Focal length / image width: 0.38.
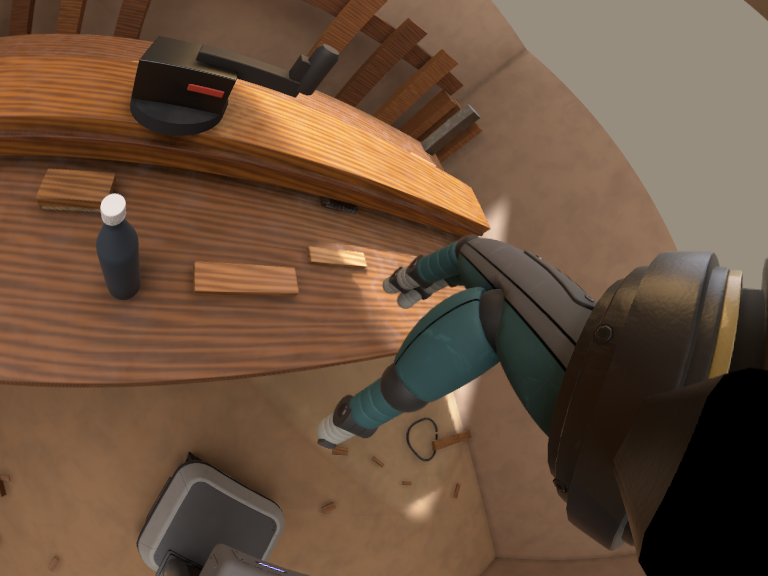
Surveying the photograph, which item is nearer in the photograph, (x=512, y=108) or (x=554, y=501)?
(x=554, y=501)

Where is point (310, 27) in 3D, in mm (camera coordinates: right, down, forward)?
(-417, -1479, 1143)

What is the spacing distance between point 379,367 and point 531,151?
1653 mm

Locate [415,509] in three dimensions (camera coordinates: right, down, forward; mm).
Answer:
(181, 1276, 1329)

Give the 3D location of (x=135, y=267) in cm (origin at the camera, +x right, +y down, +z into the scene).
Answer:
(-30.1, -2.5, 26.1)

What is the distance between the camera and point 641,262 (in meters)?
1.106

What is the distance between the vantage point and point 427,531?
4.255 ft

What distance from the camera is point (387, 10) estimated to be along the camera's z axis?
113.6cm

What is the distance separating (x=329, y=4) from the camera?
88.9 cm

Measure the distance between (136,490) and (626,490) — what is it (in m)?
1.300

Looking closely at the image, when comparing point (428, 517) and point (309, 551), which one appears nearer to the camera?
point (309, 551)

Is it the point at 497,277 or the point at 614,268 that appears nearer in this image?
the point at 497,277

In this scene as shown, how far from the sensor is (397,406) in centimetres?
9.0

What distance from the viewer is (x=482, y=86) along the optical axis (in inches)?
70.15

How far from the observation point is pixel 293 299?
1.616ft

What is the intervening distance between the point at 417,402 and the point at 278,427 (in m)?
1.255

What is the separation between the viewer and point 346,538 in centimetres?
101.9

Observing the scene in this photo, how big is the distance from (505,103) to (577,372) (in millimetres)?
2258

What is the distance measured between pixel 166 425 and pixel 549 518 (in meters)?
2.253

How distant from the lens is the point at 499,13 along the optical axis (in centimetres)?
118.4

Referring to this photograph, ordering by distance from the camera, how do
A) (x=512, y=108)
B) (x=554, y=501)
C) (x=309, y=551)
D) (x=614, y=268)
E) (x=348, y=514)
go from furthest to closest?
(x=512, y=108) > (x=554, y=501) > (x=614, y=268) > (x=348, y=514) > (x=309, y=551)

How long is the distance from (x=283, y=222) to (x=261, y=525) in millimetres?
946

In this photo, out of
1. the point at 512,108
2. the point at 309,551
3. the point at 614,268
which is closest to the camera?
the point at 309,551
